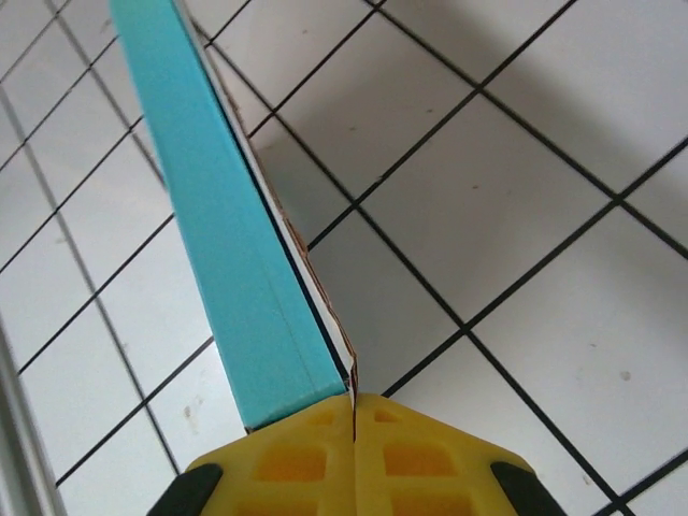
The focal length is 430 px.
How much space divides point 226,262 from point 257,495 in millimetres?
74

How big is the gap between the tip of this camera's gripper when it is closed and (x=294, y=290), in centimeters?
3.6

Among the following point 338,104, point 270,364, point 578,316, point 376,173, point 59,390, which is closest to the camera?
point 270,364

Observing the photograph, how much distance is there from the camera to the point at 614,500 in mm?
188

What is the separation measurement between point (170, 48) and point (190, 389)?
0.210 meters

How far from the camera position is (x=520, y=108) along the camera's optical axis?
239 mm

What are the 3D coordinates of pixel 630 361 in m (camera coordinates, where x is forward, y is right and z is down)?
(0.196, 0.134, 0.046)

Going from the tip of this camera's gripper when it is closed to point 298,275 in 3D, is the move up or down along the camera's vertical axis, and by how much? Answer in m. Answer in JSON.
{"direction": "up", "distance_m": 0.031}

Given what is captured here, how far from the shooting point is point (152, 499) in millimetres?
277

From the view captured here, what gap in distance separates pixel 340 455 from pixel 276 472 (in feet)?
0.037

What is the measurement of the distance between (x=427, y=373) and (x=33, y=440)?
311mm

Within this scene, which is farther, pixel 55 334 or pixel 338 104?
pixel 55 334

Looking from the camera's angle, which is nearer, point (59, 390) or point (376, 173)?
point (376, 173)

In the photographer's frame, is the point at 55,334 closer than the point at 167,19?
No

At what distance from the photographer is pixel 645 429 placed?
18.9cm

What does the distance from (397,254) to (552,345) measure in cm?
9.4

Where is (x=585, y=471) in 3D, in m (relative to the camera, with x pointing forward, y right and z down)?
(0.194, 0.112, 0.097)

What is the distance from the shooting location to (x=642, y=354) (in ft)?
0.640

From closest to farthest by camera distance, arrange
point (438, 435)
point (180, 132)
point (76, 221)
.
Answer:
point (438, 435) → point (180, 132) → point (76, 221)

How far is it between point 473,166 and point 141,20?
6.98 inches

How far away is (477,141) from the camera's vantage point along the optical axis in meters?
0.244

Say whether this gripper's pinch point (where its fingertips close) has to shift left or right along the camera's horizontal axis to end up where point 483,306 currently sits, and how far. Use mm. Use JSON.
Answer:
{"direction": "right", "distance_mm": 72}

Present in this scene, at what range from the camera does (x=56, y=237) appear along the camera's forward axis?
36.6cm

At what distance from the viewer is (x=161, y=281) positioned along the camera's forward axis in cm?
31.2

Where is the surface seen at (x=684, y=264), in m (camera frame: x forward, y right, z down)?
(0.196, 0.159, 0.001)

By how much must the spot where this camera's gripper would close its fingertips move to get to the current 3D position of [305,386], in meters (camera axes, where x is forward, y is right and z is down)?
(0.010, -0.011, -0.004)

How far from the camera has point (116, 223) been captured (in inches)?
13.46
